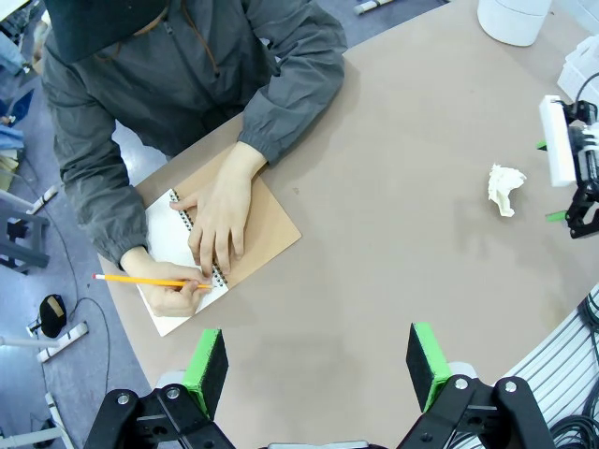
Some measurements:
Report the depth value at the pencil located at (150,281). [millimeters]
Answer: approximately 467 millimeters
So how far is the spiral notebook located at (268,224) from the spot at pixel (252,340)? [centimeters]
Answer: approximately 17.5 centimeters
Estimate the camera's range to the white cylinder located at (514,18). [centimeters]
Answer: approximately 44.1 centimeters
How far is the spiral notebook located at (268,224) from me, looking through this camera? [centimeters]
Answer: approximately 51.1 centimeters
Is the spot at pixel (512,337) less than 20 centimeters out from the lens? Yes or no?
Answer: no
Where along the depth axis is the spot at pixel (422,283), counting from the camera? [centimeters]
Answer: approximately 44.8 centimeters
